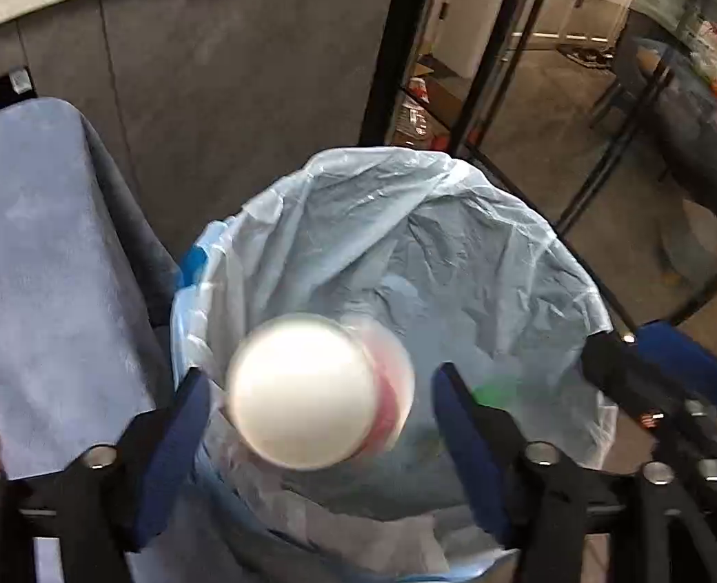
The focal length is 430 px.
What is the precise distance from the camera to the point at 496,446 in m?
0.08

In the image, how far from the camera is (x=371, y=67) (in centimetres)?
77.8

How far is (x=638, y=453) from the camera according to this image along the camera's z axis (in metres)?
0.81

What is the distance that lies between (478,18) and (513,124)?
1.23 metres

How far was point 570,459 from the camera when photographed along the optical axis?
7.8 centimetres

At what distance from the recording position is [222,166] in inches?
30.26

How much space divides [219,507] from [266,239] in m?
0.15

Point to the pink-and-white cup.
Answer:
[310, 398]

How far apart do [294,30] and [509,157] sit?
479 mm

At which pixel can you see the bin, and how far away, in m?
(455, 253), 0.331 m

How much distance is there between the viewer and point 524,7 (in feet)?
1.71

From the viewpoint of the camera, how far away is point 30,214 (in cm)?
20.5

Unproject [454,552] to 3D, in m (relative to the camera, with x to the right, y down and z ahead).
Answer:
(0.044, 0.114, 0.157)

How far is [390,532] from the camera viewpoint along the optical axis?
15.3 centimetres

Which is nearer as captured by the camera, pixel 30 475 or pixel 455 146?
pixel 30 475

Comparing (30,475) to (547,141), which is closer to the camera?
(30,475)

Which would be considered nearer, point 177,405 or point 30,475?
point 177,405

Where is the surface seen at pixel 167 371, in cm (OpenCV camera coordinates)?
(-10.7, 4.7, 22.1)

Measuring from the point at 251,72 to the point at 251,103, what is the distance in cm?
6.8

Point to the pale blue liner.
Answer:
(491, 239)
